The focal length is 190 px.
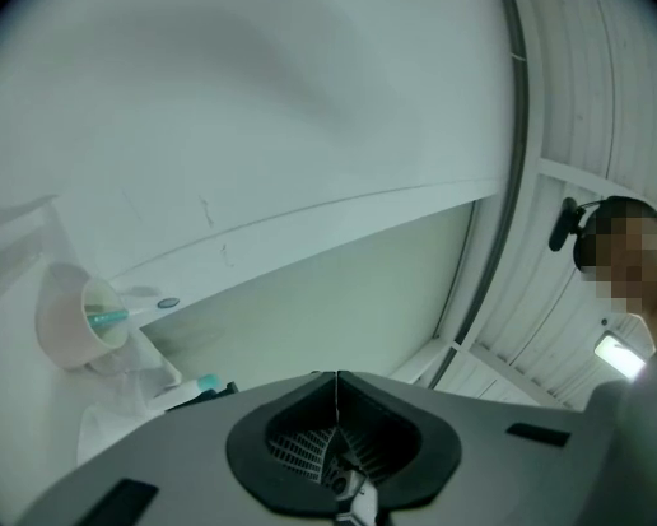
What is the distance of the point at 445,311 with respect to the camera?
1654 millimetres

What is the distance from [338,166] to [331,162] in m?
0.016

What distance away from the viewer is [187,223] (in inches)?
9.33

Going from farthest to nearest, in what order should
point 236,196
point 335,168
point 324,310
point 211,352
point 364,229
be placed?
point 324,310 → point 211,352 → point 364,229 → point 335,168 → point 236,196

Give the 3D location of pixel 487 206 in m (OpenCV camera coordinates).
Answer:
(1.130, -0.430, 1.125)

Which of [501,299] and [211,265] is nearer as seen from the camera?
[211,265]

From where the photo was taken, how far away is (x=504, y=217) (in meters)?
1.187

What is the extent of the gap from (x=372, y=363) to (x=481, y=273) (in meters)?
1.159

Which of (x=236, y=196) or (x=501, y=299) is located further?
(x=501, y=299)

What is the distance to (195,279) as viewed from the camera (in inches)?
10.53

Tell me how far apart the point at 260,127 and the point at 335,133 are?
12.9 cm

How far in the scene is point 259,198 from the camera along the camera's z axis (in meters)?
0.283

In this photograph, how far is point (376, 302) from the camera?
0.911 meters

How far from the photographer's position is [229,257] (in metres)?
0.289

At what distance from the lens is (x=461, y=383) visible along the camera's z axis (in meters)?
2.005

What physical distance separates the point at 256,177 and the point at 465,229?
149.7cm

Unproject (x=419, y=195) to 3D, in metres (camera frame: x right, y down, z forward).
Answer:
(0.252, -0.193, 0.496)

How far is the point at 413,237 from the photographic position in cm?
87.8

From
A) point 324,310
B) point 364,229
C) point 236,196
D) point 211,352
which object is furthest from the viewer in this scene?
point 324,310

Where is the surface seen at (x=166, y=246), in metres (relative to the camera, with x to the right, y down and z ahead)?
(-0.230, -0.028, 0.228)

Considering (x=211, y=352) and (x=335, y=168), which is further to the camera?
(x=211, y=352)

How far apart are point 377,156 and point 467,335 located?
2.061m

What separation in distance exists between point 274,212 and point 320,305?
18.44 inches
